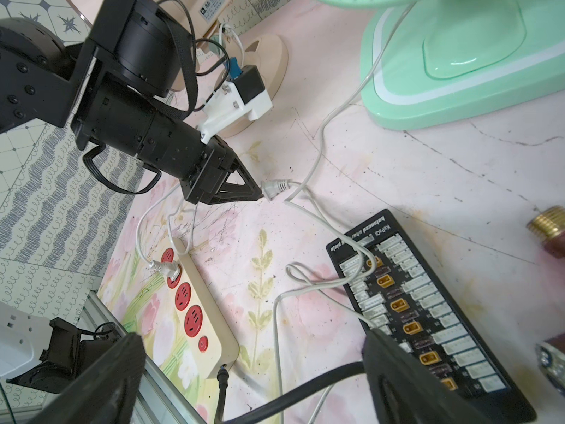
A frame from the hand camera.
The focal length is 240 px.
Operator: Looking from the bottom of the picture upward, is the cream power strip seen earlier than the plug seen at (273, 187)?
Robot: yes
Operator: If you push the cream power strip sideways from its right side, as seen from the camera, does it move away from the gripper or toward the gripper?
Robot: away from the gripper
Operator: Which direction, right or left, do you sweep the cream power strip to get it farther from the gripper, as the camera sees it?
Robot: left
